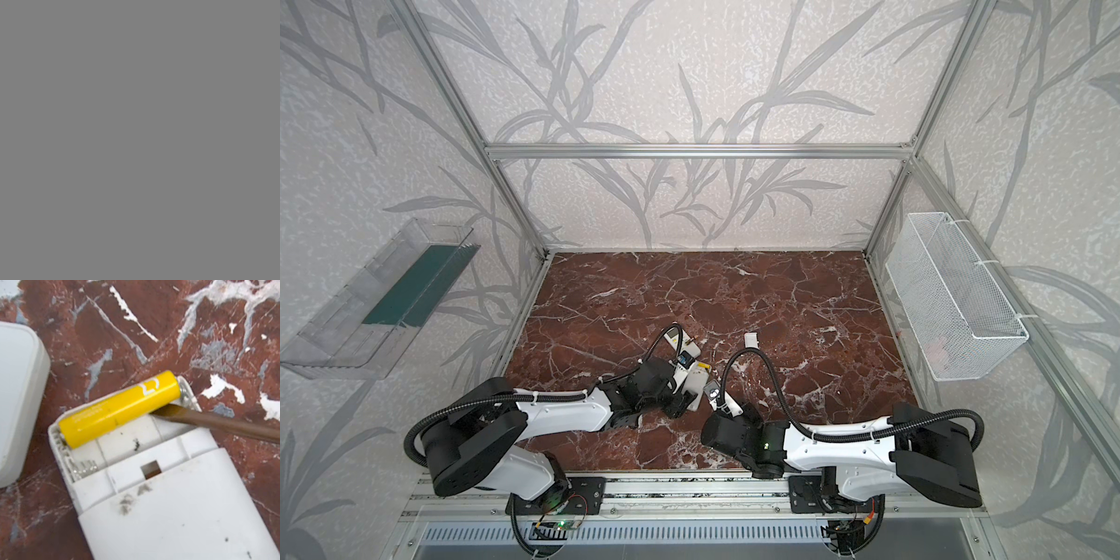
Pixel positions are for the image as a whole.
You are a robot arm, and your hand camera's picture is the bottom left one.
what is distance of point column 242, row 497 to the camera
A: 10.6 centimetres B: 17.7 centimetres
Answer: A
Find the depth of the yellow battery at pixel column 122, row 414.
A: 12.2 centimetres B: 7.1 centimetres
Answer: A
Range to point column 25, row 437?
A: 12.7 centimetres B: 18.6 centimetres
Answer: A
